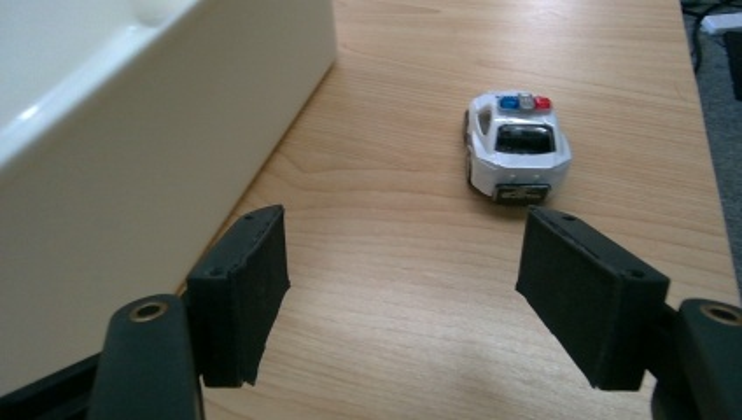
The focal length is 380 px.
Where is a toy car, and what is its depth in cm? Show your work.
Location: (515, 147)
Edges: (518, 91), (518, 203)
Span in the image = 203 − 91 = 112 px
Physical span ≈ 4.7 cm
Depth = focal length × physical span / span in the image = 380 × 4.7 / 112 = 15.9 cm
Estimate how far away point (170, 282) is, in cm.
15.9
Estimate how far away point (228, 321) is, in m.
0.067
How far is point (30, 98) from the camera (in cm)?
24.9
